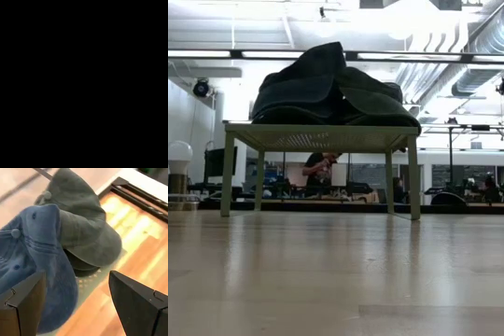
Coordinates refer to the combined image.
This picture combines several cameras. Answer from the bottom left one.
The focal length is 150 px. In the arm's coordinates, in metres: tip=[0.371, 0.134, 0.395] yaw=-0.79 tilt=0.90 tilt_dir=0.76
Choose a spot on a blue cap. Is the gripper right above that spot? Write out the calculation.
Blue cap: pixel (12, 262)
Where the gripper would land: (65, 329)
Gap right in the picture ≈ -0.092 m
Gap up in the picture ≈ 0.076 m
Picture right, in the arm's axes = (cos(yaw), sin(yaw)) = (cos(-0.79), sin(-0.79)) = (0.704, -0.710)
Picture up, in the arm's axes = (-sin(yaw), cos(yaw)) = (0.710, 0.704)
Move = gap right * picture right + gap up * picture up = -0.092 * (0.704, -0.710) + 0.076 * (0.710, 0.704) = (-0.011, 0.119) m
Goal = tip + move = (0.371, 0.134) + (-0.011, 0.119) = (0.360, 0.253) m
Length of the move = sqrt((-0.011)^2 + 0.119^2) = 0.120 m
Lined up (within 0.02 m)? 0.120 >= 0.02, so no
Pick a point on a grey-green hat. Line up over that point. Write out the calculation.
Grey-green hat: pixel (81, 224)
Where the gripper would land: (65, 329)
Gap right in the picture ≈ 0.023 m
Gap up in the picture ≈ 0.143 m
Picture right, in the arm's axes = (cos(yaw), sin(yaw)) = (cos(-0.79), sin(-0.79)) = (0.704, -0.710)
Picture up, in the arm's axes = (-sin(yaw), cos(yaw)) = (0.710, 0.704)
Move = gap right * picture right + gap up * picture up = 0.023 * (0.704, -0.710) + 0.143 * (0.710, 0.704) = (0.118, 0.084) m
Goal = tip + move = (0.371, 0.134) + (0.118, 0.084) = (0.489, 0.218) m
Length of the move = sqrt(0.118^2 + 0.084^2) = 0.145 m
Lined up to begin with (within 0.02 m)? 0.145 >= 0.02, so no
